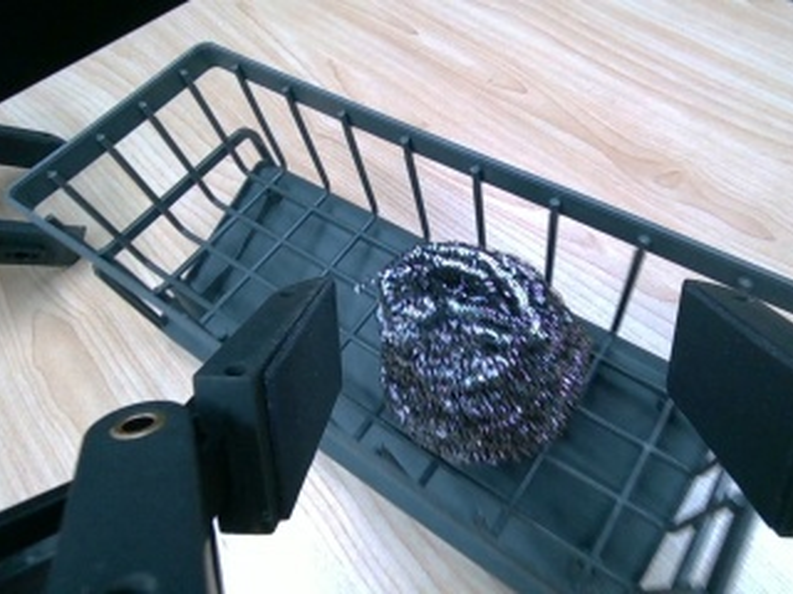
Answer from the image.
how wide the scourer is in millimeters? roughly 57 mm
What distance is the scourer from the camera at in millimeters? roughly 132 mm
